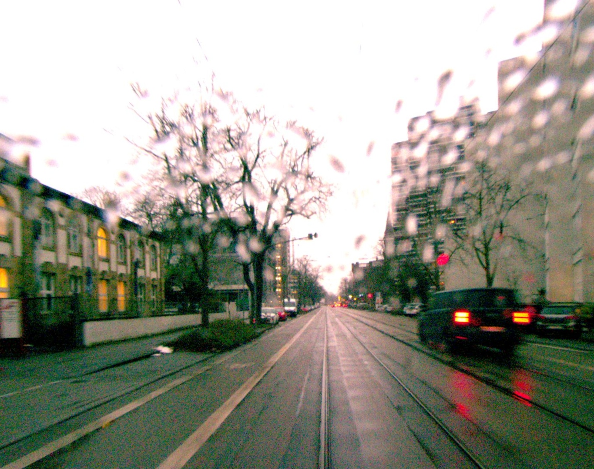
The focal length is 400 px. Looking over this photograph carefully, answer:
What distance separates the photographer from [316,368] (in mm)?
9806

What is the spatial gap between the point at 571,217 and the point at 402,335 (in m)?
20.8

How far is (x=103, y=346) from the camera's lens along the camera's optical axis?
15.7m

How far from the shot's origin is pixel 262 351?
1477 cm

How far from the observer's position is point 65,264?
23.9 meters

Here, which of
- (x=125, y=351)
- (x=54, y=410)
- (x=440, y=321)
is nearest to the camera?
(x=54, y=410)

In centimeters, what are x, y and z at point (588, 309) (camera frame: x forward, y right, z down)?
(2182, 1734, 440)

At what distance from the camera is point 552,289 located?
29.9 m

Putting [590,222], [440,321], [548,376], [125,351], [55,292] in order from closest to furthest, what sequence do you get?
[548,376]
[440,321]
[125,351]
[55,292]
[590,222]

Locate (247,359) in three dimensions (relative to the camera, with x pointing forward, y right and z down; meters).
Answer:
(12.55, -1.56, 4.09)

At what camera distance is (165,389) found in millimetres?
8395

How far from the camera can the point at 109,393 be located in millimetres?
8270

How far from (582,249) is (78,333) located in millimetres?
29838

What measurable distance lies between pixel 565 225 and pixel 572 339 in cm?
1826

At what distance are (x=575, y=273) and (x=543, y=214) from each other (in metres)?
9.86

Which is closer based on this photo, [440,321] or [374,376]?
[374,376]

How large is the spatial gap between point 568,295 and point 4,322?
34706 millimetres

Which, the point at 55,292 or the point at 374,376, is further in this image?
the point at 55,292

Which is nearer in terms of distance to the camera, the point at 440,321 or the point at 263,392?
the point at 263,392

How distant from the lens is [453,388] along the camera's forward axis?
274 inches

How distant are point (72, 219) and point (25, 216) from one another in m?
4.27

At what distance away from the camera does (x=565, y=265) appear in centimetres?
2976

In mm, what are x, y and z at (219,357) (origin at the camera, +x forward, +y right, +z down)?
(13794, -2698, 4443)
